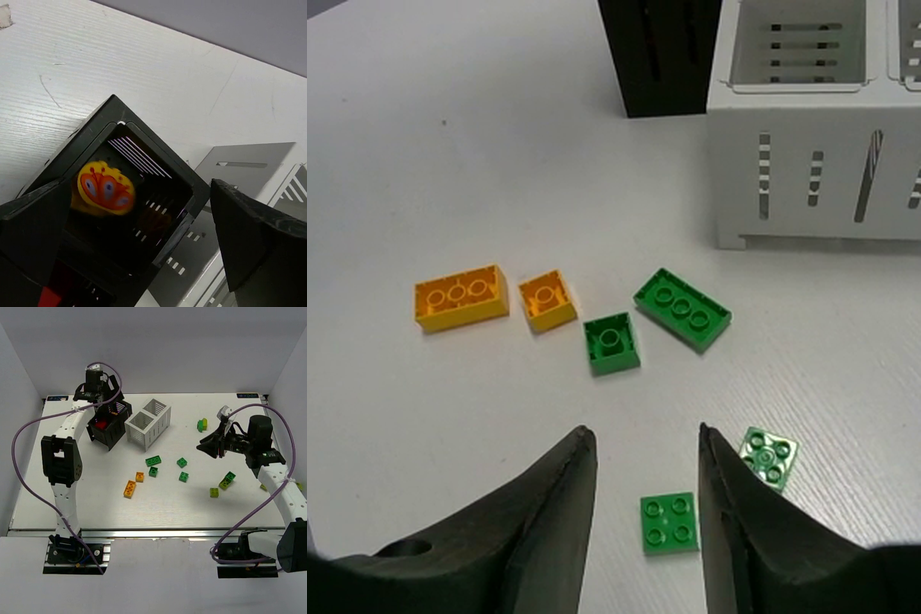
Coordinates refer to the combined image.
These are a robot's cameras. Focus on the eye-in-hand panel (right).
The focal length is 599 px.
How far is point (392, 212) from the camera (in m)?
0.50
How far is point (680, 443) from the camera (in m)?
0.38
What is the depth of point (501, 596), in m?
0.07
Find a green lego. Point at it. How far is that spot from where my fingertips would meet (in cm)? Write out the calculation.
Where the fingertips would meet: pixel (646, 441), depth ≈ 14.9 cm
Green lego: pixel (670, 523), depth ≈ 34.6 cm
Forward = object depth − fingertip depth = 34.6 − 14.9 = 19.7 cm
Right of the fingertips ≈ 0.6 cm
Down from the fingertips ≈ 6.9 cm
Total distance = √(forward² + right² + down²) = √(19.7² + 0.6² + 6.9²) = 20.9 cm
